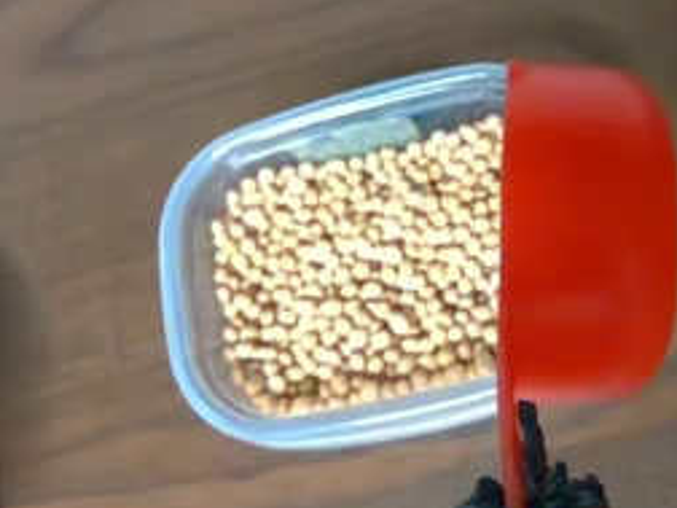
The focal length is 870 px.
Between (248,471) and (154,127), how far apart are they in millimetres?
168

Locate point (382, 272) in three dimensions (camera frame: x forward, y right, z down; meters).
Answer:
(0.321, 0.017, 0.007)

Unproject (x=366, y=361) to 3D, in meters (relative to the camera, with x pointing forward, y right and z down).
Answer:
(0.313, 0.011, 0.038)

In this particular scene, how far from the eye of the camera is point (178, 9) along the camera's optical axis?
1.459 ft

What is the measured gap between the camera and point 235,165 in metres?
0.33

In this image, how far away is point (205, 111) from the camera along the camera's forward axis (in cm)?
42.6

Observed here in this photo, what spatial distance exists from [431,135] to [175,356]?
0.12 meters

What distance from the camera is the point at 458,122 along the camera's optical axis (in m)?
0.32

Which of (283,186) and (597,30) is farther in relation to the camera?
(597,30)

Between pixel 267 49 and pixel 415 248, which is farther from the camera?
pixel 267 49

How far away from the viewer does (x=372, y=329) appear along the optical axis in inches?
12.45

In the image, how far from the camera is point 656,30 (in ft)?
1.17

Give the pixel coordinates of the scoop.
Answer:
(589, 235)

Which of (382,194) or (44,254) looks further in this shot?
(44,254)

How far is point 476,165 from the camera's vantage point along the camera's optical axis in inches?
12.34

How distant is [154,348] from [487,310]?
0.17 m

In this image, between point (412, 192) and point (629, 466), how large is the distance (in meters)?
0.13

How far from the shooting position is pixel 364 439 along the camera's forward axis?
29.4cm

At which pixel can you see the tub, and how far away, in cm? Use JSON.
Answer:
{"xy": [208, 337], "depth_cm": 32.5}

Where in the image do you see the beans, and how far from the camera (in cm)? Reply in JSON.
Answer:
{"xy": [347, 272], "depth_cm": 32.6}
